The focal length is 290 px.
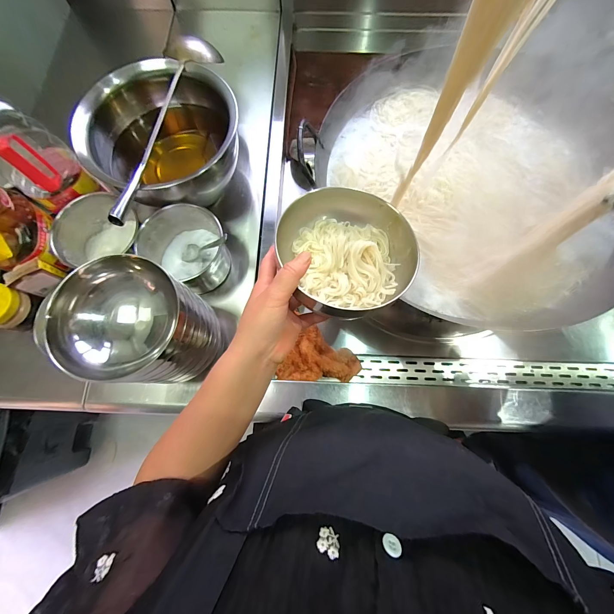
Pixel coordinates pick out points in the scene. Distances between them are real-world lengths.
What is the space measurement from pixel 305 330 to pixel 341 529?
413 mm

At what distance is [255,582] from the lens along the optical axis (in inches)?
6.48

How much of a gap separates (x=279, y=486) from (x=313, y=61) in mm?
997

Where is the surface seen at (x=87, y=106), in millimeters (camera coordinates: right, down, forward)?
(-380, -346, 499)

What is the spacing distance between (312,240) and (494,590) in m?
0.323

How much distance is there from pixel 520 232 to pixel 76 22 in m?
1.259

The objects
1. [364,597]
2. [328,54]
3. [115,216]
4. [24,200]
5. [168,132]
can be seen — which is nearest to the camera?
[364,597]

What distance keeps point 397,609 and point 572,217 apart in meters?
0.412

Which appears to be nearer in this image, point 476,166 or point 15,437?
point 476,166

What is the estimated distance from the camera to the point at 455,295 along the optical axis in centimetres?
44.5

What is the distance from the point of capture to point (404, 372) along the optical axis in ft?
1.982

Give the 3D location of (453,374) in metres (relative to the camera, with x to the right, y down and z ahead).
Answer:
(0.305, 0.140, 0.601)

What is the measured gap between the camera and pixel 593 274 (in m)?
0.450

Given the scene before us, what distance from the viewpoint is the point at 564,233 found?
353mm

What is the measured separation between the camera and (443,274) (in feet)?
1.489

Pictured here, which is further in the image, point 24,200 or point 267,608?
point 24,200

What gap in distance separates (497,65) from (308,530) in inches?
14.68

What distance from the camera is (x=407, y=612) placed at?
151 mm

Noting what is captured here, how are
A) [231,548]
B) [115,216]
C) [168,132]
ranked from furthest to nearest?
[168,132]
[115,216]
[231,548]

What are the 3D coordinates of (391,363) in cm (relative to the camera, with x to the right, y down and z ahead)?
(17.8, 12.0, 61.1)

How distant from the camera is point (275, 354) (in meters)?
0.284

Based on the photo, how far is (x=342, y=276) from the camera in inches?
13.41

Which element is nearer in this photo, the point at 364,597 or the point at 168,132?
the point at 364,597
